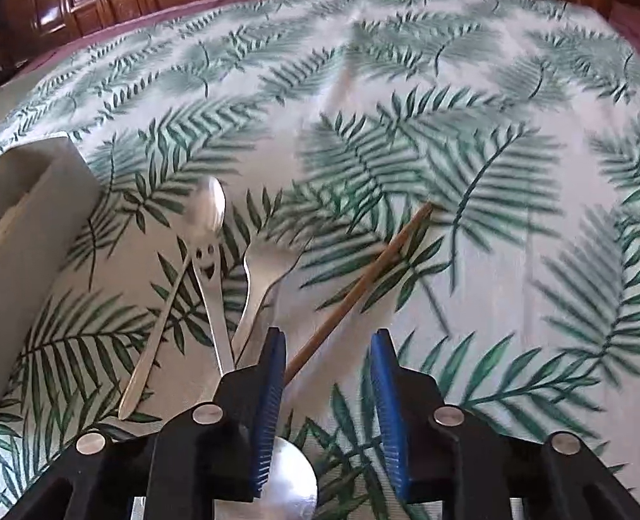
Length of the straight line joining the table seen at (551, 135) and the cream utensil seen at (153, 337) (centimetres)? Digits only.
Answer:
28.3
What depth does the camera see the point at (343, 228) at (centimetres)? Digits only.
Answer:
20.8
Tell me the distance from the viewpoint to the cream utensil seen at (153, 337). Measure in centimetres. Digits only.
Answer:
18.5
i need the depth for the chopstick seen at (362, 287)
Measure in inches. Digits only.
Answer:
7.2
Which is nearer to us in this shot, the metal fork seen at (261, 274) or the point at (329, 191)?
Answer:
metal fork seen at (261, 274)
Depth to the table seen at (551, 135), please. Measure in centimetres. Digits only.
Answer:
22.9
